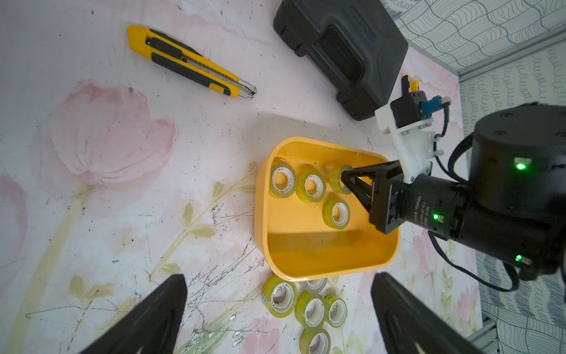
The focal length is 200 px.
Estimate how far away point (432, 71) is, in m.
0.550
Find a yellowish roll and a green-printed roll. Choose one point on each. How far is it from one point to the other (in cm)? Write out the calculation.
Yellowish roll: pixel (315, 339), depth ≈ 29.8 cm
Green-printed roll: pixel (280, 290), depth ≈ 28.4 cm
Offset in the image plane ≈ 9.4 cm
Depth offset = 29.8 − 28.4 = 1.4 cm
Straight-line distance = √(offset in the image plane² + depth offset²) = √(9.4² + 1.4²) = 9.5 cm
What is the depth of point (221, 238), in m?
0.257
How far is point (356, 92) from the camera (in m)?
0.331
